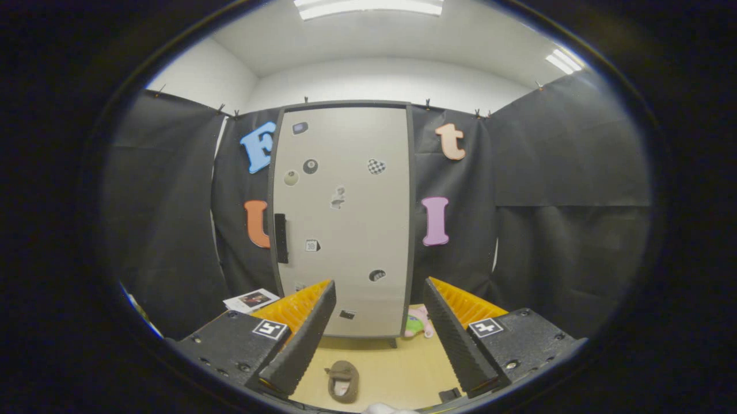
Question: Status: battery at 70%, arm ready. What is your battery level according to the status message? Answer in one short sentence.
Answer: My battery is at 70%.

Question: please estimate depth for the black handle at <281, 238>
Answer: around 516 mm

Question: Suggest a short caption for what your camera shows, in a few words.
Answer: Gripper facing a sticker-covered cabinet

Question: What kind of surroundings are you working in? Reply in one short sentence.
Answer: I'm indoors, in an area lined with black sheeting, with a pale wood-coloured surface below.

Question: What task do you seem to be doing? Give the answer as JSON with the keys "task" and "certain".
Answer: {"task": "possibly approaching a cabinet to open it or to put a shoe away", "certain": false}

